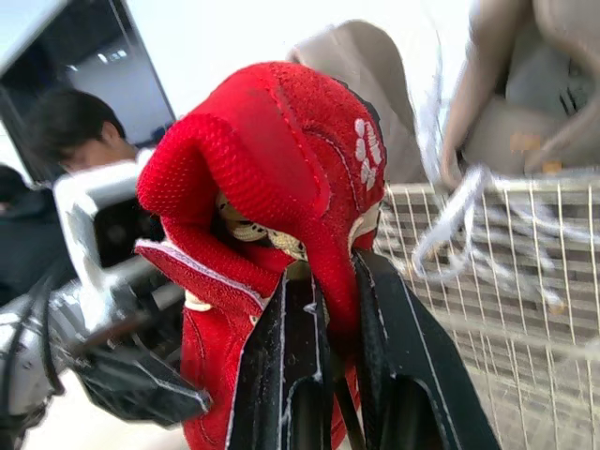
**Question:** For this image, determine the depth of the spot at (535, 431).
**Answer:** 24.1 cm.

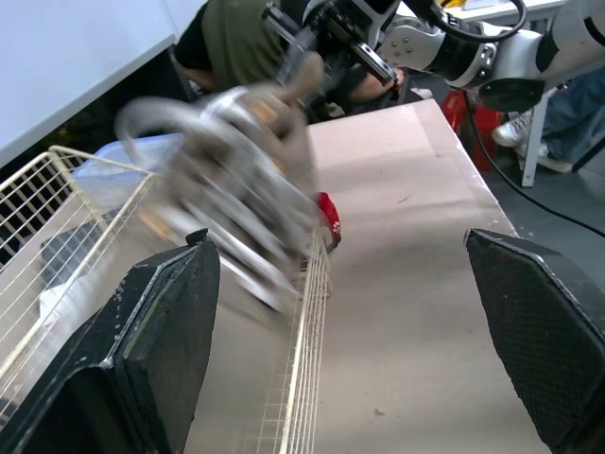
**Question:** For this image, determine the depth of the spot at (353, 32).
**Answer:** 27.6 cm.

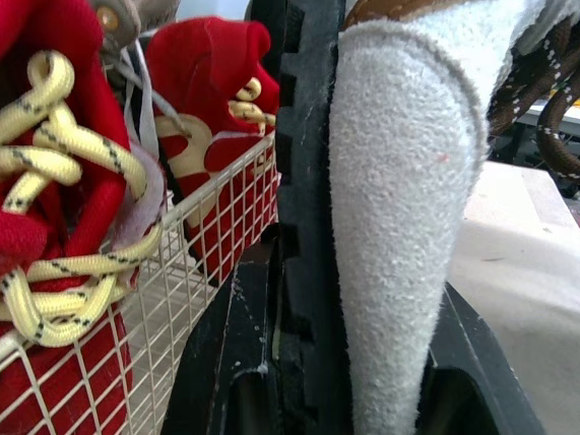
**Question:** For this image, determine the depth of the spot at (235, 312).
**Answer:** 6.7 cm.

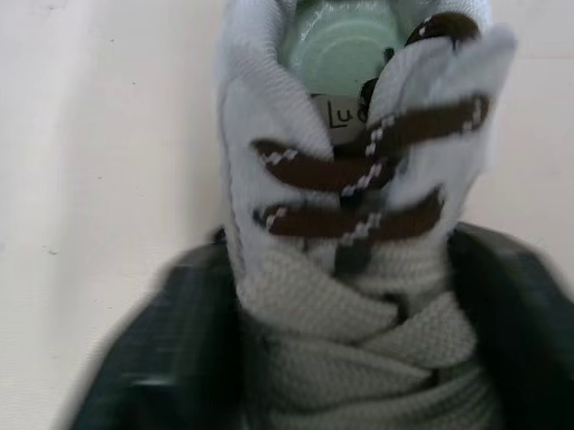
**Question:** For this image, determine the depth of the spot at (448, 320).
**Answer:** 7.0 cm.

